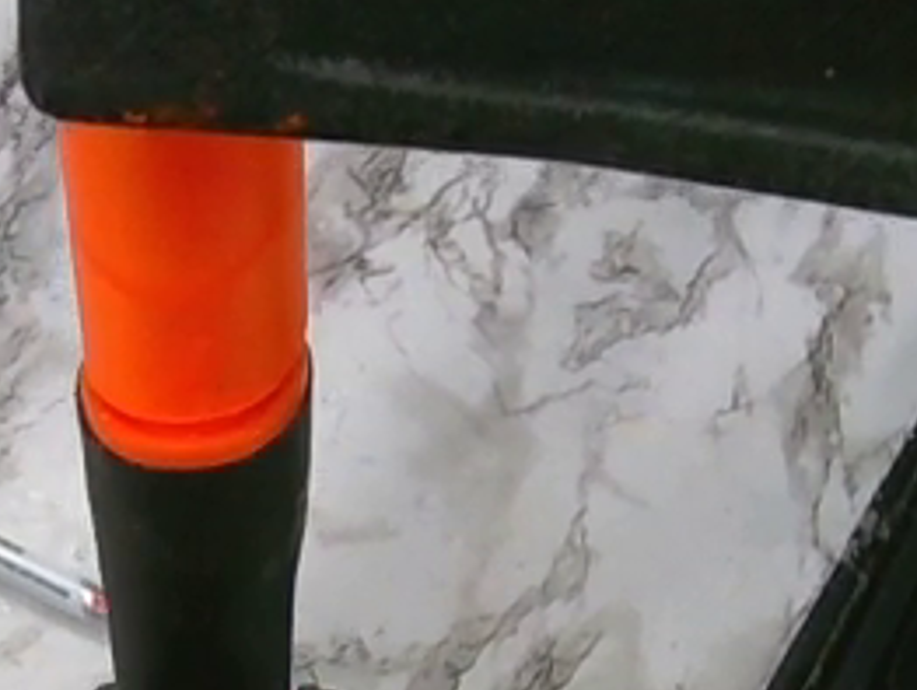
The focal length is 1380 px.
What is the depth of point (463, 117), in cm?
7.0
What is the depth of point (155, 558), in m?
0.098
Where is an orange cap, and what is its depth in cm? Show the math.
Pixel: (183, 215)
Opposite edges: (83, 297), (307, 290)
Span in the image = sqrt((307 - 83)**2 + (297 - 290)**2) = 224 px
Actual span ~ 1.4 cm
Distance = focal length * actual span / span in the image = 1380 * 1.4 / 224 = 8.6 cm
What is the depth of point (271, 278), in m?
0.085
